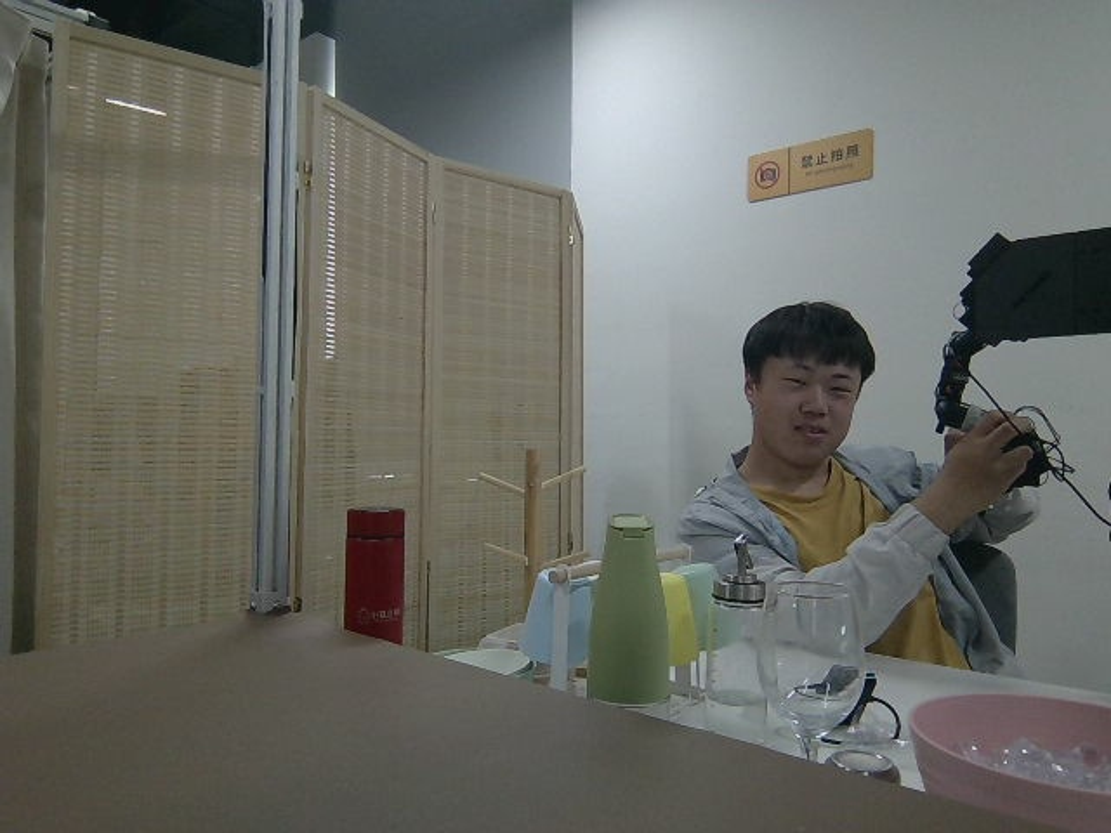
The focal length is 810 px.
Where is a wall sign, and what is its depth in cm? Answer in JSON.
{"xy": [835, 160], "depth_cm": 243.1}
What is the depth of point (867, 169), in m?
2.375
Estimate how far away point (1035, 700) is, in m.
0.653
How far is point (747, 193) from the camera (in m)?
2.612
